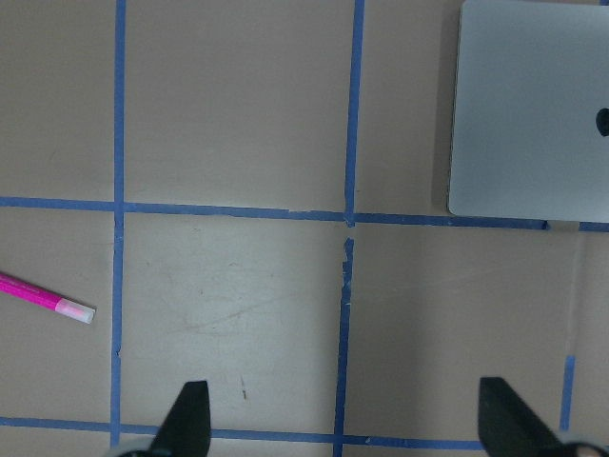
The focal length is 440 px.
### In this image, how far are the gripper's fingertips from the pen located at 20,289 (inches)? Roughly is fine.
Around 17 inches to the pen located at 20,289.

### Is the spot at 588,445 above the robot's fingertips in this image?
No.

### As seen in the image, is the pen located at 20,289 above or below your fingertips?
In the image, the pen located at 20,289 is above the fingertips.

